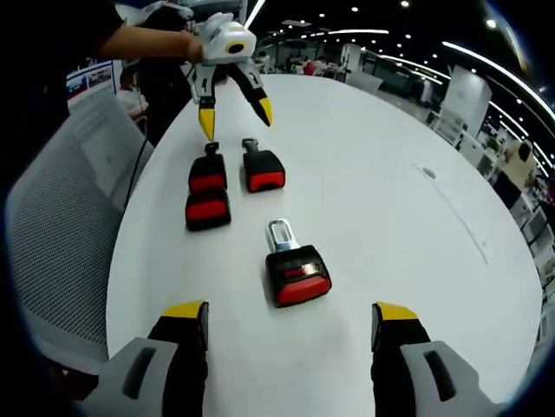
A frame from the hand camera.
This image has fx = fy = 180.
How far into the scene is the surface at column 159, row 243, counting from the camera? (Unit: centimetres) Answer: ~18.5 centimetres
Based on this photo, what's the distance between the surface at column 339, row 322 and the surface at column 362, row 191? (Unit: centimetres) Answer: ~19.5 centimetres
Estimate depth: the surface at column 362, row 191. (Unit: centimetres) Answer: ~26.5 centimetres
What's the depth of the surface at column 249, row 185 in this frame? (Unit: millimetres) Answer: ~234 millimetres
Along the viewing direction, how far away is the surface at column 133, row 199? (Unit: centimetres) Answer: ~22.8 centimetres
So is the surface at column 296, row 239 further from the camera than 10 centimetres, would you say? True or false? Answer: True
